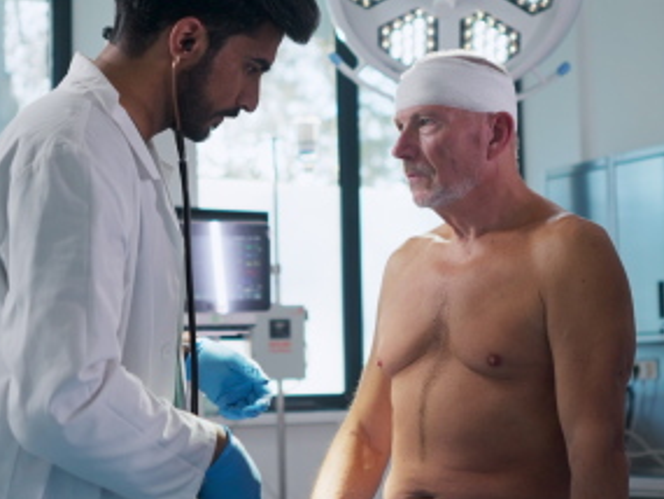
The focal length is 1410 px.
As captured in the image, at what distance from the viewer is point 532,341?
2119mm

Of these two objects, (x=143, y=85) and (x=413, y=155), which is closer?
(x=143, y=85)

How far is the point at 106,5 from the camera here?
5.09 m

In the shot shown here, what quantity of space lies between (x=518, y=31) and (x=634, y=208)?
11.0 ft

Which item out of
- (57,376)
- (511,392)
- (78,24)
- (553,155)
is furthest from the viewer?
(553,155)

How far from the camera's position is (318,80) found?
5964mm

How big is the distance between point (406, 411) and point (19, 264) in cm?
91

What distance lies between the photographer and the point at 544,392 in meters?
2.11

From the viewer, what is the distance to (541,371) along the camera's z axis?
212 cm

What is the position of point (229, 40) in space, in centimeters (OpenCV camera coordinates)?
(-12, -25, 171)

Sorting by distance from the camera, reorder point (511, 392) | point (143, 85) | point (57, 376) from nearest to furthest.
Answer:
point (57, 376)
point (143, 85)
point (511, 392)

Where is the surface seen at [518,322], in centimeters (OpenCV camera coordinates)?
(29, 11, 214)

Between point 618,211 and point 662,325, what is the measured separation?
0.51 metres

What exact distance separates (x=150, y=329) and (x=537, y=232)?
804 millimetres

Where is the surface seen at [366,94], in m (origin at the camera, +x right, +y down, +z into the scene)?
(0.15, -0.67, 6.07)

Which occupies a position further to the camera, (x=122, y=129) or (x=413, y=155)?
(x=413, y=155)

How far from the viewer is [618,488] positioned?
6.39ft

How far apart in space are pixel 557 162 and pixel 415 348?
160 inches

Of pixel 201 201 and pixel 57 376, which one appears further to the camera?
pixel 201 201

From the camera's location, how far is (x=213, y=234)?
4.30 m

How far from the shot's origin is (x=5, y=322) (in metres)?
1.51

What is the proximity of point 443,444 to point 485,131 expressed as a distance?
54 cm

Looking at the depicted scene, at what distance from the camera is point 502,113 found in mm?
2360
